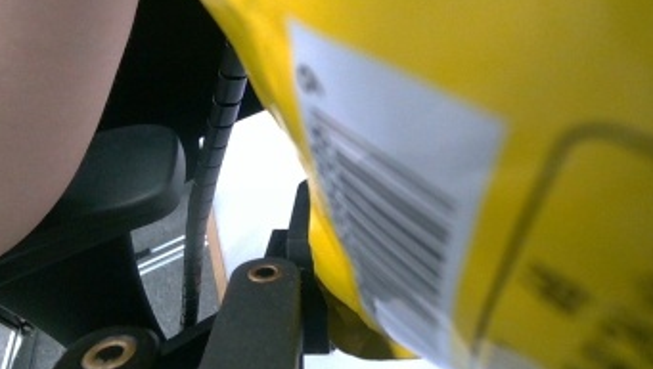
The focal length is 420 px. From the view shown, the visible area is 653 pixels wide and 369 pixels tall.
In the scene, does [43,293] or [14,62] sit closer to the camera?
[14,62]

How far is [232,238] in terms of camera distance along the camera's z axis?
276 mm

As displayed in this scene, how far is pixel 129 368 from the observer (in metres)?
0.07

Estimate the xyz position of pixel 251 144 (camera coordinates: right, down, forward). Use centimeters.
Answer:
(-6.0, -3.3, 34.1)

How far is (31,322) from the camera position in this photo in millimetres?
282

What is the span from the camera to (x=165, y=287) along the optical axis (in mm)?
1226

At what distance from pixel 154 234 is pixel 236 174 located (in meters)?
1.17

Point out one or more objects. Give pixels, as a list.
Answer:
- bag (512, 102)

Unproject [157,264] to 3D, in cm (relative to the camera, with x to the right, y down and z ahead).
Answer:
(-51.0, 24.4, 127.9)

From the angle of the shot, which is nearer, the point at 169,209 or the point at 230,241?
the point at 169,209

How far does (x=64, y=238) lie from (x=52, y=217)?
0.01 metres

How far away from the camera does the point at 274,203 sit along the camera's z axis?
0.942 feet

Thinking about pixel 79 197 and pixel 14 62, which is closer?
pixel 14 62

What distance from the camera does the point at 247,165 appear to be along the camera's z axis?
1.063 ft

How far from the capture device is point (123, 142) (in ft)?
0.84

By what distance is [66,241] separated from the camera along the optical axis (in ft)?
0.72

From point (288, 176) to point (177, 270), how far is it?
107.1 centimetres
